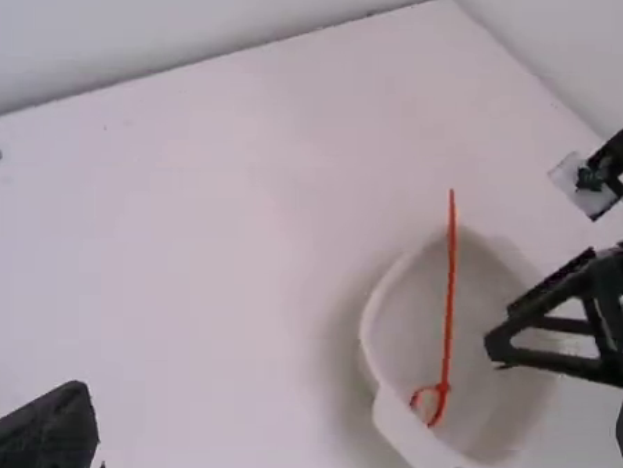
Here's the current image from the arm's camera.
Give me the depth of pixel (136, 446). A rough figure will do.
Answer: About 29 cm from the camera.
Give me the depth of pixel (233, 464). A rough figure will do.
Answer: About 30 cm from the camera.
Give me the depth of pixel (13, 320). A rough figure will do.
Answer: About 30 cm from the camera.
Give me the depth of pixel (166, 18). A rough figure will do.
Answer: About 44 cm from the camera.
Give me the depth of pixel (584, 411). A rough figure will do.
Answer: About 45 cm from the camera.
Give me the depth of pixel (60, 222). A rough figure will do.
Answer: About 34 cm from the camera.
